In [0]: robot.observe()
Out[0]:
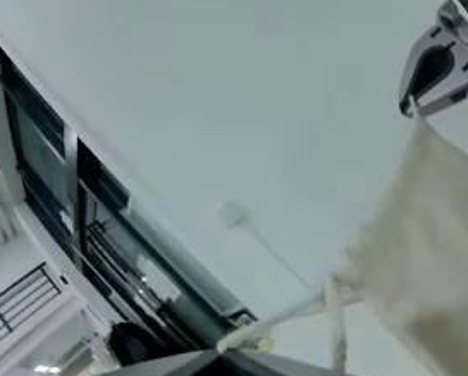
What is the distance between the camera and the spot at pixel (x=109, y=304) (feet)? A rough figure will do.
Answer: 14
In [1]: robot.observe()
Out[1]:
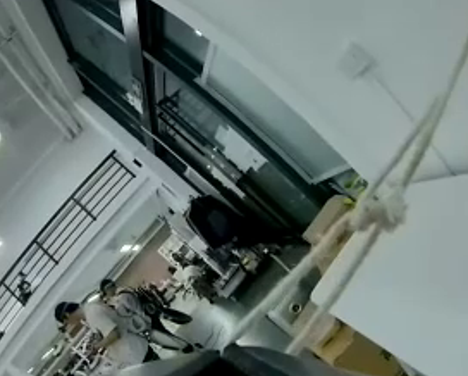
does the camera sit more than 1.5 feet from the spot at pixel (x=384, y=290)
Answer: Yes.
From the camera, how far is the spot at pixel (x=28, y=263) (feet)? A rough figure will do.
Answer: 17
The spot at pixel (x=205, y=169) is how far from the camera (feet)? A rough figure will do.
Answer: 13
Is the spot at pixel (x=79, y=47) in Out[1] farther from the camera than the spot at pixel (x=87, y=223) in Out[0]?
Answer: Yes.
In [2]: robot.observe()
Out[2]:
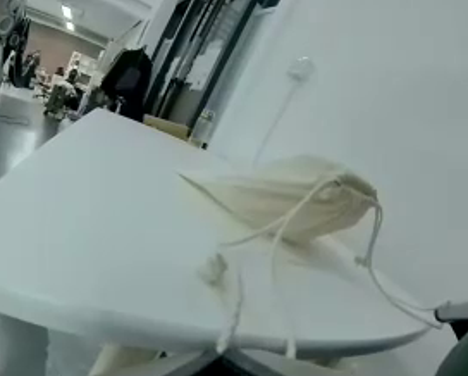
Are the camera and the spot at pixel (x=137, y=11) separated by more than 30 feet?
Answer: No.
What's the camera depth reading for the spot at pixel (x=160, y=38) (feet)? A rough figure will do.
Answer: 15
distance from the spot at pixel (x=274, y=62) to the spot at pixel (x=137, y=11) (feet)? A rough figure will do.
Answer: 17
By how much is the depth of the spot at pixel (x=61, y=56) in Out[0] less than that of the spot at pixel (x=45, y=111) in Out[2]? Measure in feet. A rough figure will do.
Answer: 9
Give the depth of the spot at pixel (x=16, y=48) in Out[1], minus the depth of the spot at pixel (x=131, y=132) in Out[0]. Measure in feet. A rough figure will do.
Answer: 7
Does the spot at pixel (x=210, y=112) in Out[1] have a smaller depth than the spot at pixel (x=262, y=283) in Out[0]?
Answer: No.
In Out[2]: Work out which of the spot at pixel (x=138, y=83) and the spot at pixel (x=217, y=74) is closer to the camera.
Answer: spot at pixel (x=217, y=74)
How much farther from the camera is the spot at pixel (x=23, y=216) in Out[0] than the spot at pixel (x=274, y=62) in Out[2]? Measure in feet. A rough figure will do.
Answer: 11
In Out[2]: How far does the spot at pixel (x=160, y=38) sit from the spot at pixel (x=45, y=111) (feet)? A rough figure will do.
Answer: 8
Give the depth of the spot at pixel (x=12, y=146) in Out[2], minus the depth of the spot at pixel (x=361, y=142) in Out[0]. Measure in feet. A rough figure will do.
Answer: 5
